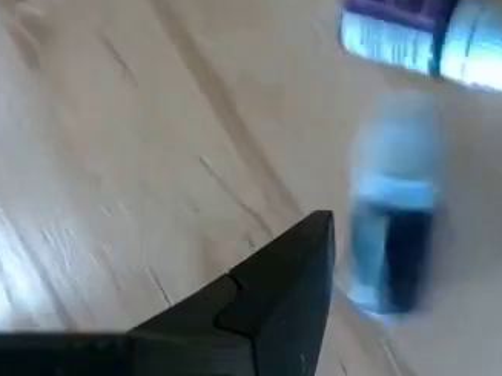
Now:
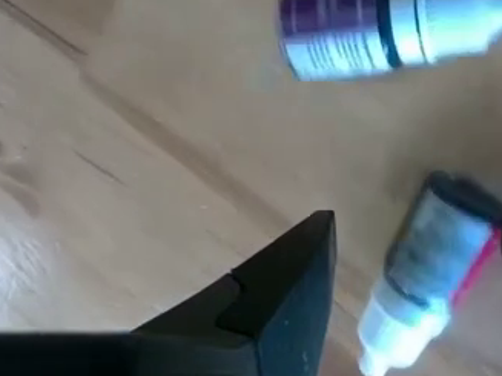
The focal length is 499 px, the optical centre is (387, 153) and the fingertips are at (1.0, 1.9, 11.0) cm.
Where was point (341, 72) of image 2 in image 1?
[382, 57]
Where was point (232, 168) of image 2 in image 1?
[243, 104]
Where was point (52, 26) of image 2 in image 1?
out of view
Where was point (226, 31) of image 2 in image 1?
out of view
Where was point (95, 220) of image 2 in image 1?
[89, 99]
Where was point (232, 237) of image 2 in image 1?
[224, 174]
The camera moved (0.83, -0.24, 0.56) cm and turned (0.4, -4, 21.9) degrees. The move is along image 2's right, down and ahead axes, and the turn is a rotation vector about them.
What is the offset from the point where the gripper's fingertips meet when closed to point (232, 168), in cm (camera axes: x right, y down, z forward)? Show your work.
Same point in image 1: (243, 104)
Lens distortion: small
With the camera's turn undone = (243, 104) rotated by (-0.4, 4, -21.9) degrees = (272, 158)
Parallax in x = 272 − 232 = 40 px
Pixels from centre = 272 − 387 = -115 px
Depth = (focal length × move right − pixels from centre × move ahead) ÷ parallax = (499 × 0.83 − (-115) × 0.56) ÷ 40 = (414.17 − (-64.4)) ÷ 40 = 478.57 ÷ 40 = 12.0 cm
Right of the camera = (x − centre x) × depth ÷ focal length = (232 − 387) × 12.0 ÷ 499 = -3.7 cm
Down from the camera = (y − centre y) × depth ÷ focal length = (168 − 153) × 12.0 ÷ 499 = 0.4 cm
From the fingertips = (right, down, depth) − fingertips = (-3.7, 0.4, 12.0) − (1.0, 1.9, 11.0) = (-4.7, -1.5, 1.0) cm
If I closed now, would that point be between the fingertips? maybe
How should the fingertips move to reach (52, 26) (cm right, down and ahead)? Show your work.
Same point in image 1: out of view, so can't triangulate
Depth ≈ 12.3 cm
Right of the camera ≈ -8.4 cm
Down from the camera ≈ -3.2 cm
From the fingertips = (right, down, depth) − fingertips = (-8.4, -3.2, 12.3) − (1.0, 1.9, 11.0) = (-9.4, -5.1, 1.3) cm
If I closed now, would that point be between the fingertips? no
